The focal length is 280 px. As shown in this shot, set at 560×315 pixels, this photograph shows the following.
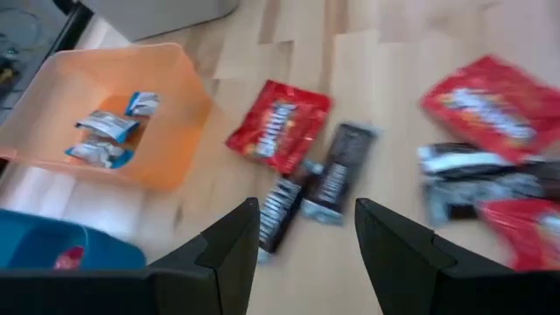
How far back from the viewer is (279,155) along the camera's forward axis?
0.24 meters

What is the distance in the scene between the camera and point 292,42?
0.30 m

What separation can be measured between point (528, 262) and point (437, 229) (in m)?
0.05

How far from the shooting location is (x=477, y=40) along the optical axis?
24.2cm

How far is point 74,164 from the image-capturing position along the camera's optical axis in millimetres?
319

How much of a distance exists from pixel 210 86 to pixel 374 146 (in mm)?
188

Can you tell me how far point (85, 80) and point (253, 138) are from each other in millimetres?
236

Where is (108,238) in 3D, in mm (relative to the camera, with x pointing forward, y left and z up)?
(206, 127, -58)

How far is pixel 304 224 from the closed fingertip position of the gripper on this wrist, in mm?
112

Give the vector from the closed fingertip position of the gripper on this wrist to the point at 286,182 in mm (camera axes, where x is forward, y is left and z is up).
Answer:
(116, 7, 1)

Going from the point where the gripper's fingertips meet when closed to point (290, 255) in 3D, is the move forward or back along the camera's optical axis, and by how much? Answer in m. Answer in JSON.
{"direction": "forward", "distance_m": 0.101}

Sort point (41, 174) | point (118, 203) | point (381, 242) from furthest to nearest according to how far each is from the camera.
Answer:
point (41, 174) → point (118, 203) → point (381, 242)

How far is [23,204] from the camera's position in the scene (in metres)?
0.32

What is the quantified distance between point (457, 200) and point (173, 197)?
0.23 meters

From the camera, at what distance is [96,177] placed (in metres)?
0.27

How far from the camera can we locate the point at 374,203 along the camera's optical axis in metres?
0.10

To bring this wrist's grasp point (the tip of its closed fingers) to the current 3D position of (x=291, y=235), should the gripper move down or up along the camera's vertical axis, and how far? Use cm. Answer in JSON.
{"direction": "down", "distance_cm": 3.9}

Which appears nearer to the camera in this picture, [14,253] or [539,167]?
[539,167]

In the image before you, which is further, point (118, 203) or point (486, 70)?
point (118, 203)

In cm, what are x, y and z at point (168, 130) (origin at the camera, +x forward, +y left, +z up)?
(23.6, 9.5, 2.4)

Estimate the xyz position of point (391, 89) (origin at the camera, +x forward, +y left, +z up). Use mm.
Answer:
(246, -95, 61)

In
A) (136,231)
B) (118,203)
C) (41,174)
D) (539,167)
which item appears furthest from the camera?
(41,174)

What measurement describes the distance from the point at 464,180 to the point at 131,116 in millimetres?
329

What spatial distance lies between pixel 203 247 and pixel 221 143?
213 millimetres

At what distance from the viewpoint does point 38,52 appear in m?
2.24

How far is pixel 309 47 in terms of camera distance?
0.29 metres
